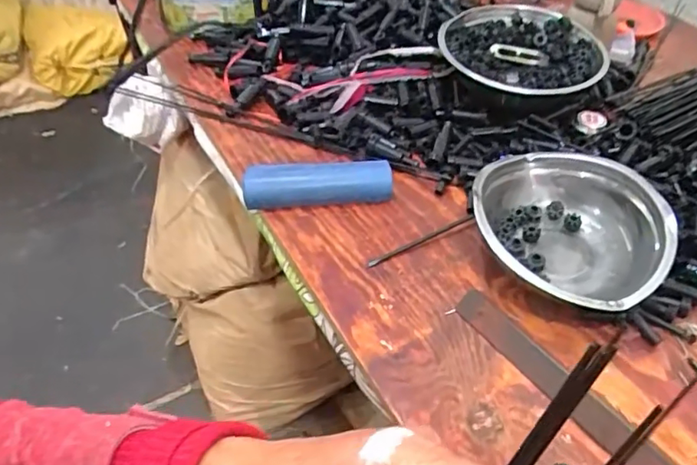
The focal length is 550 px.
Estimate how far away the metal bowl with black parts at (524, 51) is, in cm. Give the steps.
Endpoints: (438, 48), (606, 48)
True size ≈ 23.8 cm
Size in pixels = 606 - 438 = 168 px
Depth = focal length · true size / size in pixels = 550 · 23.8 / 168 = 77.9 cm
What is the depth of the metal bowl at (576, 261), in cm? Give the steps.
Endpoints: (475, 220), (677, 222)
True size ≈ 20.5 cm
Size in pixels = √((677 - 475)² + (222 - 220)²) = 202 px
Depth = focal length · true size / size in pixels = 550 · 20.5 / 202 = 55.8 cm
